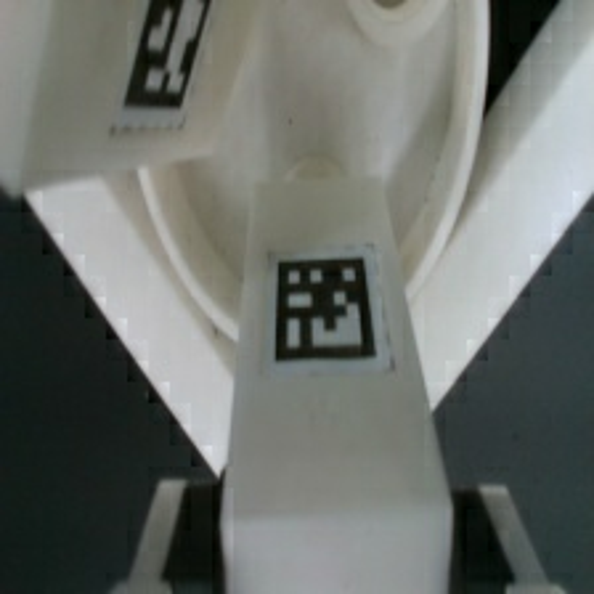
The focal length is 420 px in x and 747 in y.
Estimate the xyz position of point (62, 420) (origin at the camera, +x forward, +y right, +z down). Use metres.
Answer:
(0.179, -0.102, 0.031)

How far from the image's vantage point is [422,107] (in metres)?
0.13

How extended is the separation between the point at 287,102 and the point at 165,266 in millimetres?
49

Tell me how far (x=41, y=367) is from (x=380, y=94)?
149 mm

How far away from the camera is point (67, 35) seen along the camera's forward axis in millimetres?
62

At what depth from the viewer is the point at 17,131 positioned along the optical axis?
61 mm

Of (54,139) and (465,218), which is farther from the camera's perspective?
(465,218)

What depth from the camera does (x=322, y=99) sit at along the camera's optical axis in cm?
13.6

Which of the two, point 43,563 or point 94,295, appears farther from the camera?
point 43,563

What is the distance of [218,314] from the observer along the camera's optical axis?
13.1 cm

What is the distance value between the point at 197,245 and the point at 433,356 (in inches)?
3.10

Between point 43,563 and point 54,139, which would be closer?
point 54,139

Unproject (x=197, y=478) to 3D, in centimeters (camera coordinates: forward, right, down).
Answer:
(18.0, -4.4, 4.5)

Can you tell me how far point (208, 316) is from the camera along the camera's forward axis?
136 millimetres

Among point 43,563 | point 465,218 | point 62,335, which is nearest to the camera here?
point 465,218

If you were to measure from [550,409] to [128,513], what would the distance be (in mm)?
177

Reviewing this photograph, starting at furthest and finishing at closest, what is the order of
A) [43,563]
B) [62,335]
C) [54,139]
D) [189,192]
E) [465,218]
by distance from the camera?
[43,563]
[62,335]
[189,192]
[465,218]
[54,139]

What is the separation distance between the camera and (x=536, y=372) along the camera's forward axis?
0.524 ft

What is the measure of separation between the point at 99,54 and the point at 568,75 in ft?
0.37

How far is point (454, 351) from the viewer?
0.13 m

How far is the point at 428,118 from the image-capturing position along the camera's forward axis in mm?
131

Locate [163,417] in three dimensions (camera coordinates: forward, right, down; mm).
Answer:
(175, -58, 29)
